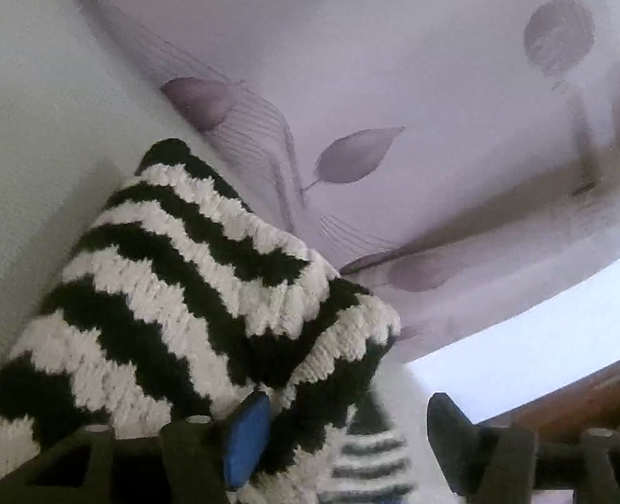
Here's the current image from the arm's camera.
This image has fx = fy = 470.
What distance is pixel x=290, y=93 from the camera at?
14.3 inches

How far from the camera would you say pixel x=312, y=94 is?
14.5 inches

More than 27 inches between the camera and pixel x=554, y=410?
Yes

